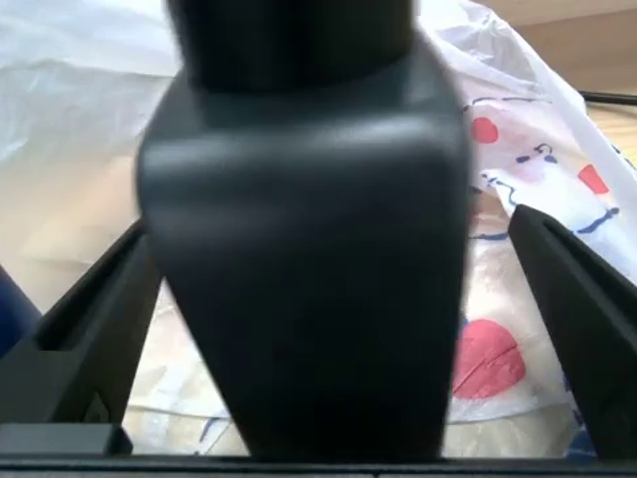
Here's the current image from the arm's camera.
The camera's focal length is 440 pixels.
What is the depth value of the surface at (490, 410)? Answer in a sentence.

The surface at (490, 410) sits 10.6 cm from the camera.

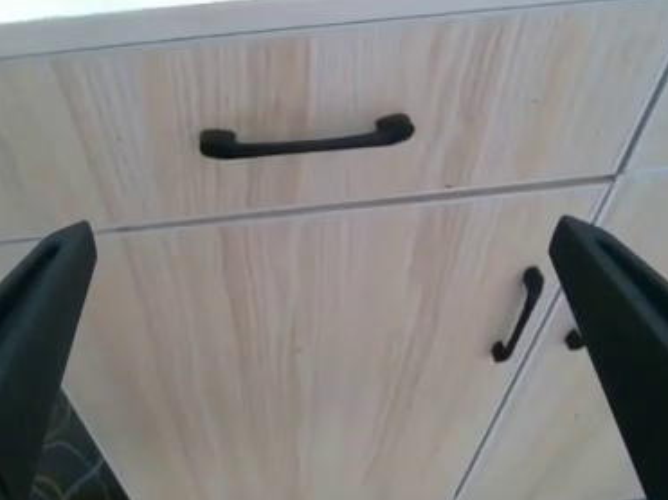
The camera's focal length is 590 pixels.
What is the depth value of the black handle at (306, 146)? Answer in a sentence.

The black handle at (306, 146) sits 36.8 cm from the camera.

